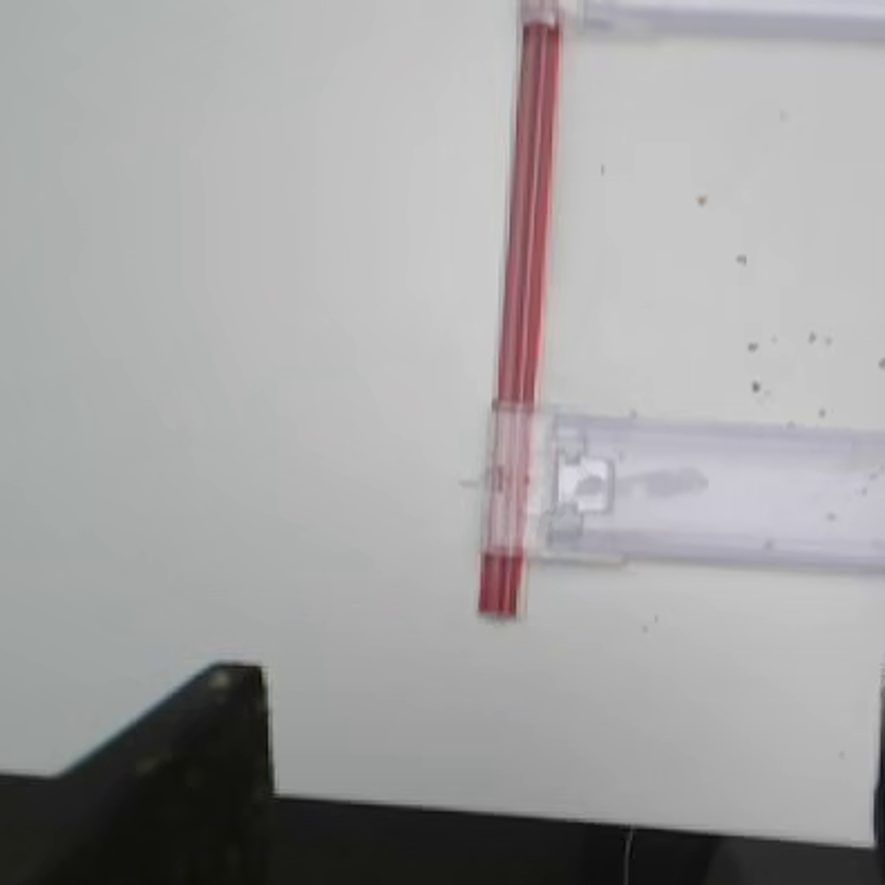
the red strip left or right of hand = left
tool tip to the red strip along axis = 7.0 in
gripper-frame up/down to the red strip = 0.3 in up
